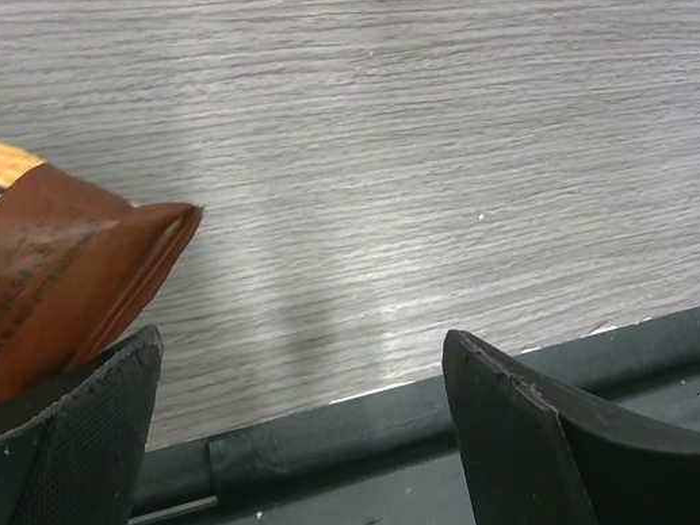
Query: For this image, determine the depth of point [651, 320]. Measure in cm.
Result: 24.5 cm
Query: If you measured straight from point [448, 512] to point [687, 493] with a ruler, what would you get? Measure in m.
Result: 0.164 m
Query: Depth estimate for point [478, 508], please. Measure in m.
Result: 0.123 m
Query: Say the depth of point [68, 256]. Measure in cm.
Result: 10.9 cm
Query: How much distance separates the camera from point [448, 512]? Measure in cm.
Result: 20.5 cm
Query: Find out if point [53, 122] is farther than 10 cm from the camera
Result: Yes
